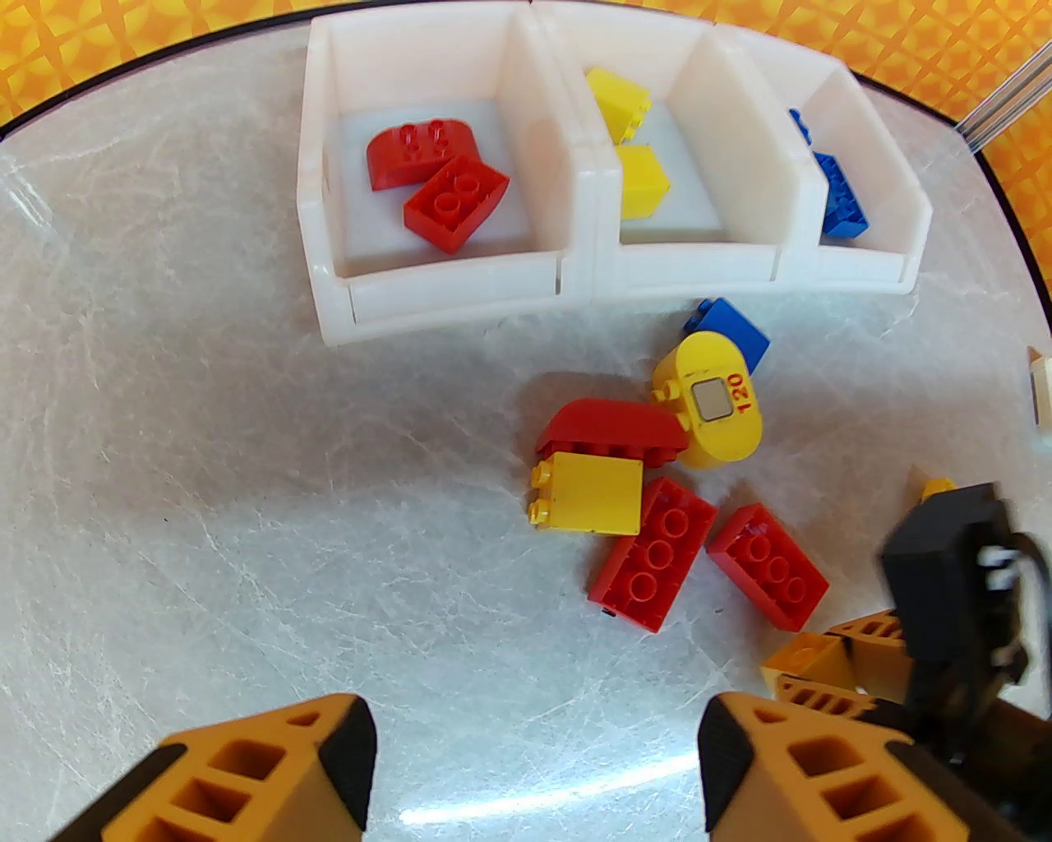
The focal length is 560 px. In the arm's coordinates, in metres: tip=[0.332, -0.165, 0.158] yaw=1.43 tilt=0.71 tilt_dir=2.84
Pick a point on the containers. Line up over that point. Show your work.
Containers: pixel (460, 292)
Where the gripper would land: (448, 619)
Gap right in the image ≈ 0.001 m
Gap up in the image ≈ 0.136 m
Image right, in the arm's axes = (cos(yaw), sin(yaw)) = (cos(1.43), sin(1.43)) = (0.140, 0.990)
Image up, in the arm's axes = (-sin(yaw), cos(yaw)) = (-0.990, 0.140)
Move = gap right * image right + gap up * image up = 0.001 * (0.140, 0.990) + 0.136 * (-0.990, 0.140) = (-0.135, 0.020) m
Target = tip + move = (0.332, -0.165) + (-0.135, 0.020) = (0.197, -0.145) m
Distance to move = sqrt((-0.135)^2 + 0.020^2) = 0.136 m
Lined up already (within 0.02 m)? 0.136 >= 0.02, so no
